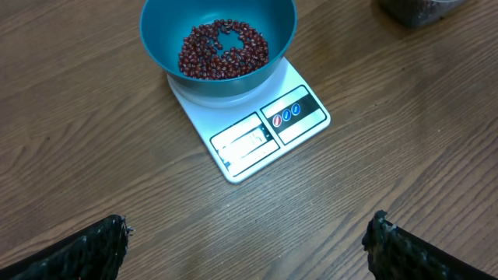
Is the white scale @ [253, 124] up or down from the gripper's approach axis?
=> Down
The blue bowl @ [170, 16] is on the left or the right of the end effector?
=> Left
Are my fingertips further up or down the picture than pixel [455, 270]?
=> Up
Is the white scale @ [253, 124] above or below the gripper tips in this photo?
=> Above
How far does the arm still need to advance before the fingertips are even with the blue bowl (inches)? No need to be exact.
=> About 11 inches
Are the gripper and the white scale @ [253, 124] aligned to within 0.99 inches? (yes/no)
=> No
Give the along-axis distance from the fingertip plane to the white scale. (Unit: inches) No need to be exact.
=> About 9 inches
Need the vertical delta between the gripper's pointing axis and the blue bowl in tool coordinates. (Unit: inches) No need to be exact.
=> Up 3 inches
